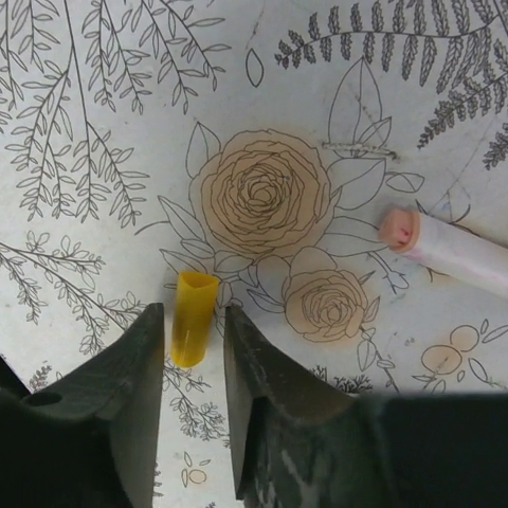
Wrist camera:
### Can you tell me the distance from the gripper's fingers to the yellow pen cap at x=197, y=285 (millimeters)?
11 mm

